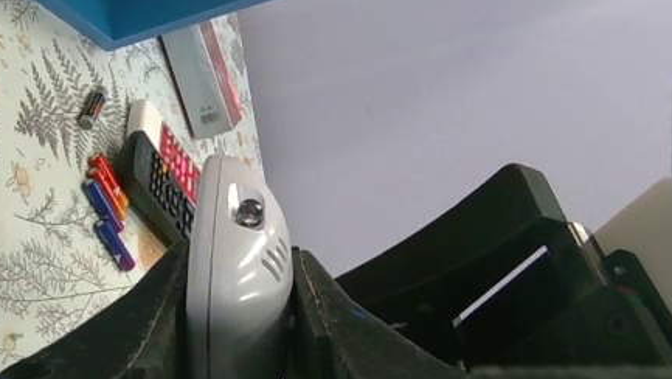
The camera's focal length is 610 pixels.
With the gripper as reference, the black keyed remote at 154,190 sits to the left.
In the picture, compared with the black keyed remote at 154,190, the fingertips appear lower.
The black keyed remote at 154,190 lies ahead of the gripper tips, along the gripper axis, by 20.4 centimeters.
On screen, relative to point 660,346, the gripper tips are higher.
